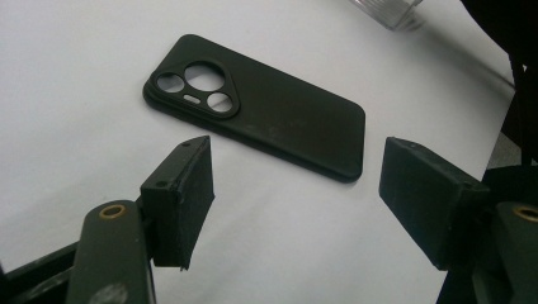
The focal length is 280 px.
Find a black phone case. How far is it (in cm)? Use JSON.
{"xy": [288, 118], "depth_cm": 20.6}
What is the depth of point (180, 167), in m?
0.079
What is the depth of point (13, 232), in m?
0.131
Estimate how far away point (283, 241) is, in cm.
16.9
